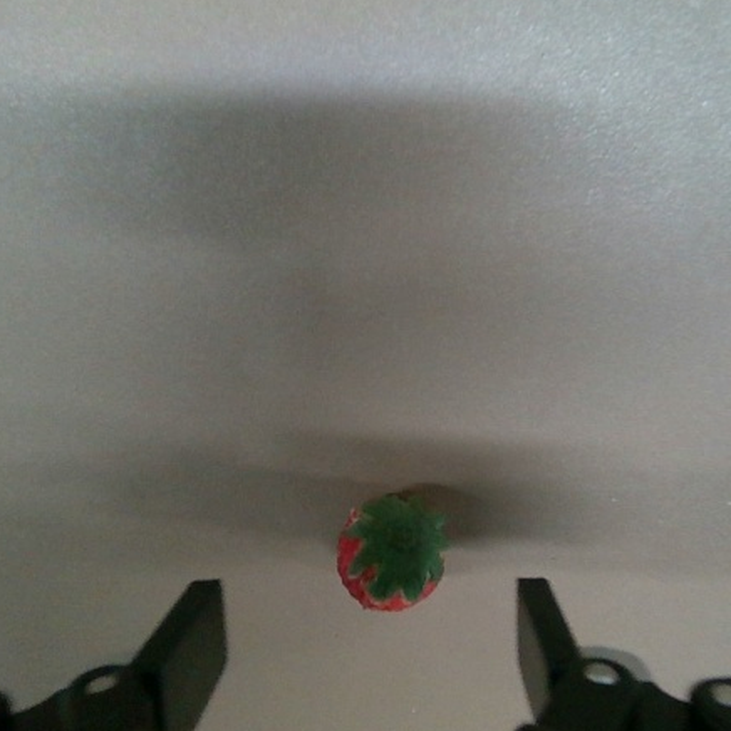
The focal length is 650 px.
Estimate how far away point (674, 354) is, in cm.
17.4
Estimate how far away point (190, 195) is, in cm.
16.7
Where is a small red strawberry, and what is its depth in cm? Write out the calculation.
Location: (393, 540)
Opposite edges: (383, 611), (399, 494)
Size in the image = sqrt((399 - 383)^2 + (611 - 494)^2) = 118 px
Actual size: about 3.2 cm
Depth = focal length * actual size / size in the image = 650 * 3.2 / 118 = 17.6 cm
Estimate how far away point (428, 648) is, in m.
0.213
